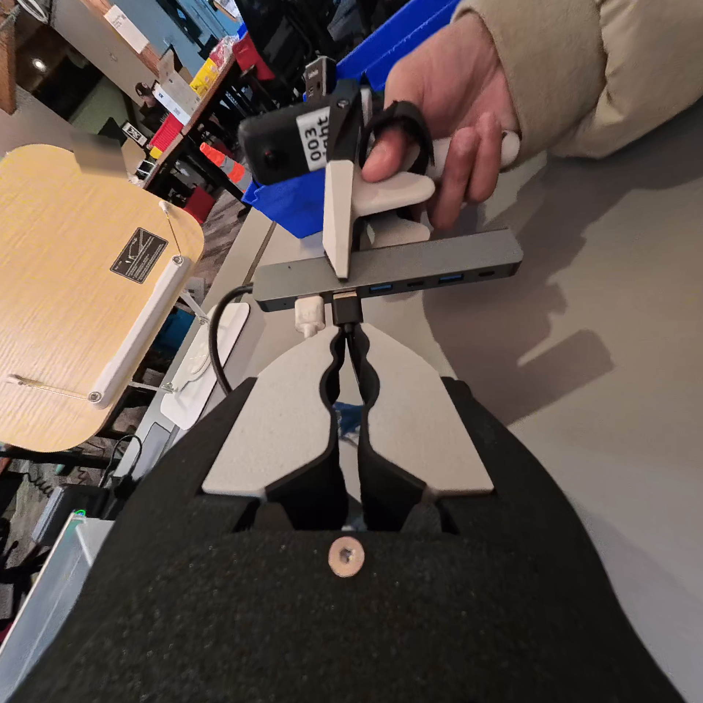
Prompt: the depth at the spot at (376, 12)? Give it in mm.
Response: 1540 mm

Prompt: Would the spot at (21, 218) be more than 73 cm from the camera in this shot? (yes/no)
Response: No

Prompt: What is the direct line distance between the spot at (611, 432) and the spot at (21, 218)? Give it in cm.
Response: 60.5 cm

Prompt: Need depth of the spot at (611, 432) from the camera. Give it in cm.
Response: 16.1 cm

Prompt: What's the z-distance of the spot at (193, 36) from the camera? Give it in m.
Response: 4.521 m

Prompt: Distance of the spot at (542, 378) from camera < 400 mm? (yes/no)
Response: Yes

